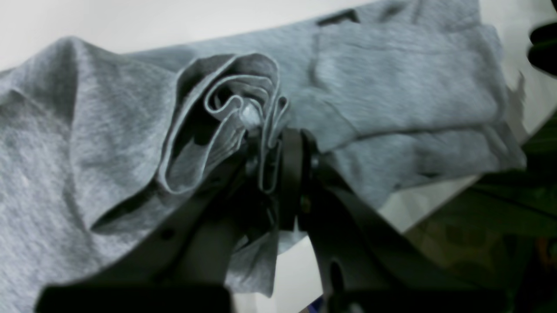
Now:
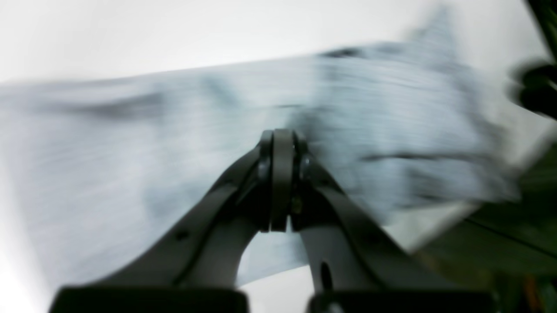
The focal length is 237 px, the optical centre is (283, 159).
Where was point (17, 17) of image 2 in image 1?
out of view
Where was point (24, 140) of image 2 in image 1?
out of view
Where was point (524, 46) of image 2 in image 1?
out of view
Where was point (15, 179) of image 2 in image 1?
out of view
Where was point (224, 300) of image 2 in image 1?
on the gripper
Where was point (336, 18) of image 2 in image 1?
out of view
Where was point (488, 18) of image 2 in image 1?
out of view
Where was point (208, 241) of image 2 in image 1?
on the gripper
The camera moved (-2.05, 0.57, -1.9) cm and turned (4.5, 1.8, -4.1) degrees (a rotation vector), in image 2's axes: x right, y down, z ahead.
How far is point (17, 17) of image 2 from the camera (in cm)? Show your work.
Match in image 1: out of view, so can't triangulate
Depth by eye ≈ 14.6 cm
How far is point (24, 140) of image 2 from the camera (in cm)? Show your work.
Match in image 1: out of view, so can't triangulate
Depth by eye ≈ 14.2 cm
